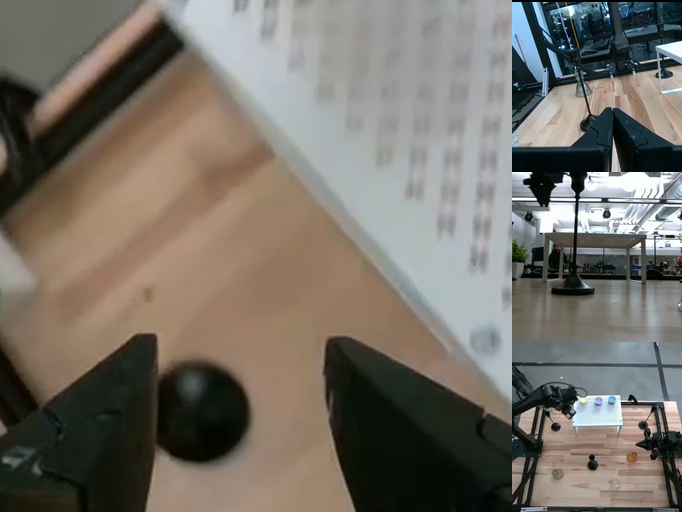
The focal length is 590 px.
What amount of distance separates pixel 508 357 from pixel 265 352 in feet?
0.63

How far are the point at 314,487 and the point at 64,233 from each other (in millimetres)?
239

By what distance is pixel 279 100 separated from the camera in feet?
0.75

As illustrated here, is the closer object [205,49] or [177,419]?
[205,49]

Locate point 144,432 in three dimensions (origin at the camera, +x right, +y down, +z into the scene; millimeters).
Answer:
(-18, 28, 91)

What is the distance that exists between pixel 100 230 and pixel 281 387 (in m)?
0.16

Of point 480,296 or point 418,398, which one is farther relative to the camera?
point 480,296

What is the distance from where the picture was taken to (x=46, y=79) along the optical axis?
1.36 m

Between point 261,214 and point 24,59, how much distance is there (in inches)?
47.85

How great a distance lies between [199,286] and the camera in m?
0.39

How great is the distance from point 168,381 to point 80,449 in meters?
0.34

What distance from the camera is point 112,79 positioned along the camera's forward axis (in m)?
0.40

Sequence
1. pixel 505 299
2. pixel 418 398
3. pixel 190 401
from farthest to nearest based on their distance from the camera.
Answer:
pixel 190 401, pixel 505 299, pixel 418 398

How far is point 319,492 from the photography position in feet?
1.24

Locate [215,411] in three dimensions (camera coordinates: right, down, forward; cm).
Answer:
(-2.7, 10.1, 38.0)

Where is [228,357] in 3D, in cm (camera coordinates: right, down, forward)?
(-1.9, 6.7, 38.8)

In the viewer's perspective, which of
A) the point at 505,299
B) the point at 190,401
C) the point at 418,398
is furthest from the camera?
the point at 190,401

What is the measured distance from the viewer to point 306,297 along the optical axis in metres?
0.38

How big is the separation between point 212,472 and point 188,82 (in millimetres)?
260

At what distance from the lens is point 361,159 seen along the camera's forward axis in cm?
22.3

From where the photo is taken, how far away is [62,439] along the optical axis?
6.5 cm

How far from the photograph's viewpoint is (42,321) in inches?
16.18
